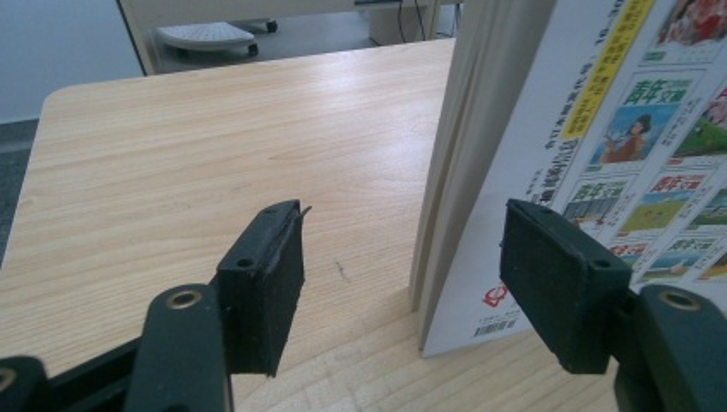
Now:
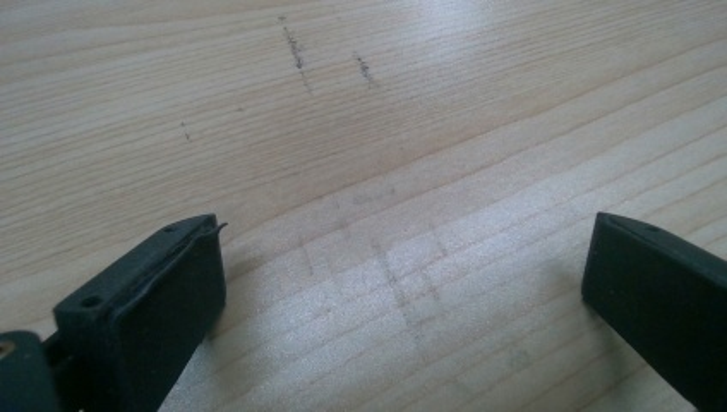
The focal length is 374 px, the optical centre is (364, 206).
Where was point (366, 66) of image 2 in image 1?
[341, 266]
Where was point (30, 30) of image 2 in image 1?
[124, 240]
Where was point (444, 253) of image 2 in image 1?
[390, 392]
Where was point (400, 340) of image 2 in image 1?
out of view
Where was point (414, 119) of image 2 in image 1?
[371, 302]
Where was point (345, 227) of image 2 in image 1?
[329, 376]
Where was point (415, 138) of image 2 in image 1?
[372, 315]
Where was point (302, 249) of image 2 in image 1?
[303, 392]
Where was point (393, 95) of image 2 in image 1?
[358, 286]
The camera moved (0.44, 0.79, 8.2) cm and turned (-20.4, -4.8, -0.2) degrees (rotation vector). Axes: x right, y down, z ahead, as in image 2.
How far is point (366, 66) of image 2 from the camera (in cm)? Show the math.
In image 1: (341, 266)
Lens distortion: small
With the camera's turn undone = (341, 266) rotated by (20.4, 4.8, 0.2) degrees = (373, 131)
Shift in y = 131 − 66 = 65 px
Pixels from centre = 131 − 206 = -75 px
Depth = (focal length × move down − pixels from centre × move ahead) ÷ shift = (374 × 0.79 − (-75) × 8.2) ÷ 65 = (295.46 − (-615)) ÷ 65 = 910.46 ÷ 65 = 14.0 cm
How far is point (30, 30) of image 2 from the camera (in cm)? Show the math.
In image 1: (124, 240)
Lens distortion: small
With the camera's turn undone = (124, 240) rotated by (20.4, 4.8, 0.2) degrees = (160, 105)
Shift in x = 160 − 30 = 130 px
Pixels from centre = 160 − 364 = -204 px
Depth = (focal length × move right − pixels from centre × move ahead) ÷ shift = (374 × 0.44 − (-204) × 8.2) ÷ 130 = (164.56 − (-1672.8)) ÷ 130 = 1837.36 ÷ 130 = 14.1 cm
